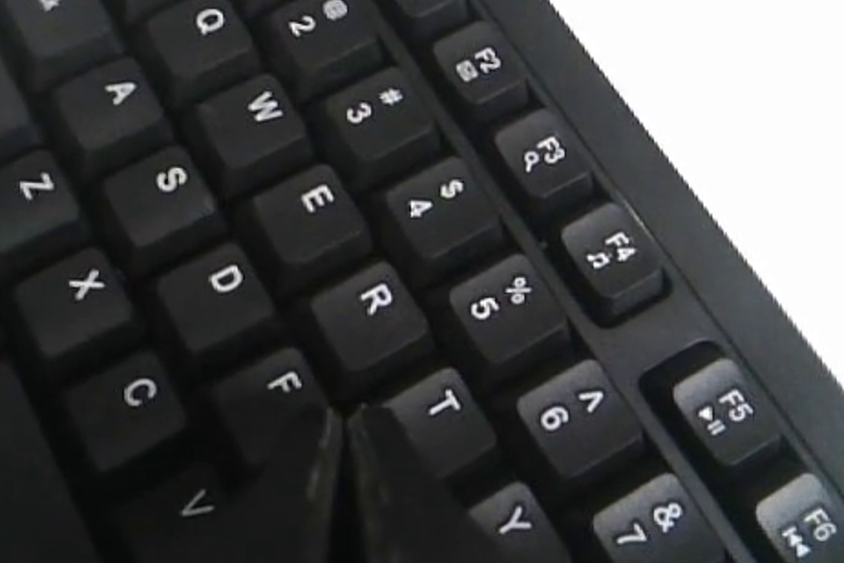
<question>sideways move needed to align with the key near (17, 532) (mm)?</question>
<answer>Left by 46 mm</answer>
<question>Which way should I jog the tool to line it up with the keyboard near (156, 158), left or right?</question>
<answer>Left</answer>
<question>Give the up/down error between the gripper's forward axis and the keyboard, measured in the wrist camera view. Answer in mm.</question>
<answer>Up by 40 mm</answer>
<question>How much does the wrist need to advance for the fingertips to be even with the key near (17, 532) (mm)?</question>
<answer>Around 6 mm</answer>
